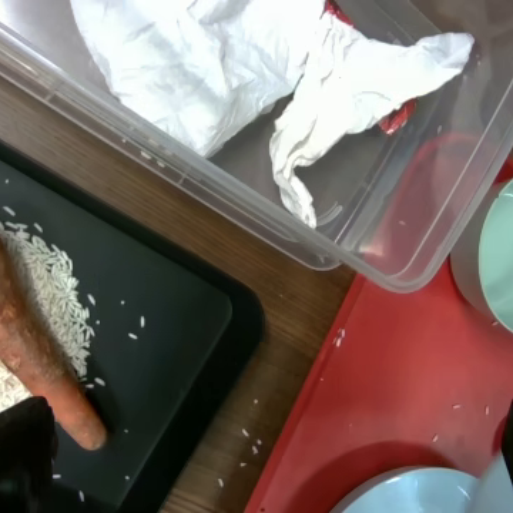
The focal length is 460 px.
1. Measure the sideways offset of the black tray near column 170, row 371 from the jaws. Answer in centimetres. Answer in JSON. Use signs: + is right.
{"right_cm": -7.0}
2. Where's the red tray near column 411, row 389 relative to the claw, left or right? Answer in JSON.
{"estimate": "right"}
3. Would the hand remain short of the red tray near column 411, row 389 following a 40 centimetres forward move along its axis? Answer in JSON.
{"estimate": false}
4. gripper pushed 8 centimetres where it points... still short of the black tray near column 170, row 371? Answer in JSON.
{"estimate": true}
